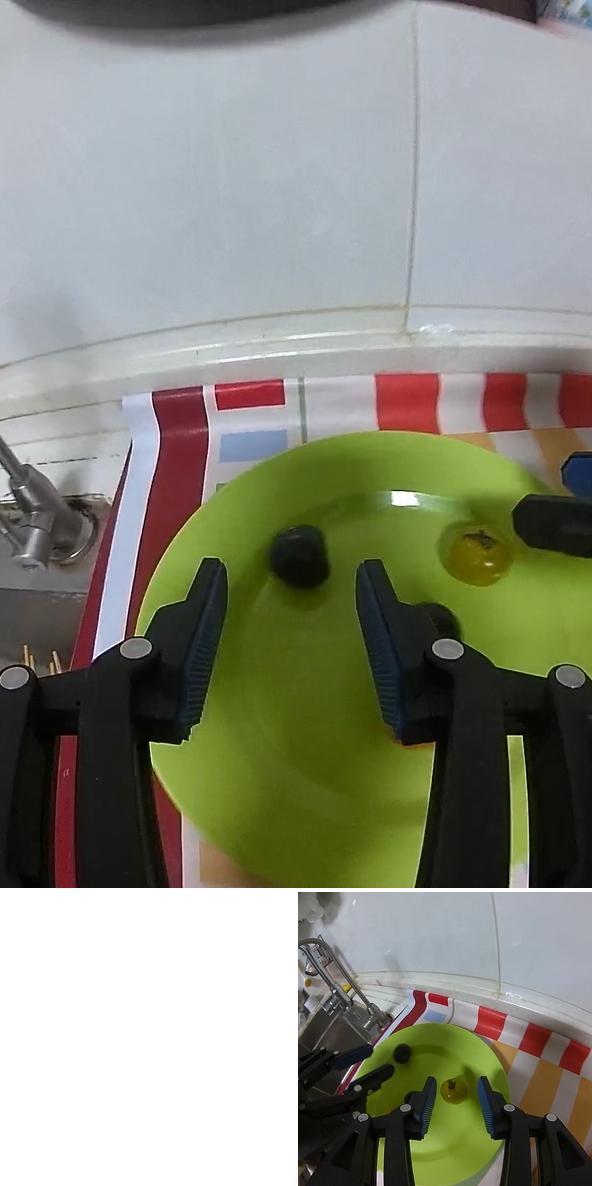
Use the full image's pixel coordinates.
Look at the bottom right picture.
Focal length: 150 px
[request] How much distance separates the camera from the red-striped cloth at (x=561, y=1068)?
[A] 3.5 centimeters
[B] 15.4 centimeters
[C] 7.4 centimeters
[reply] B
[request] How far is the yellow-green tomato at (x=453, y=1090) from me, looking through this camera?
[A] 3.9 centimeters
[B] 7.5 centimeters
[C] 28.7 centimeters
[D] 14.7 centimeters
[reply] D
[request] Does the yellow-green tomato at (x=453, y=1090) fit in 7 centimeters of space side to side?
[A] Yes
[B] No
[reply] A
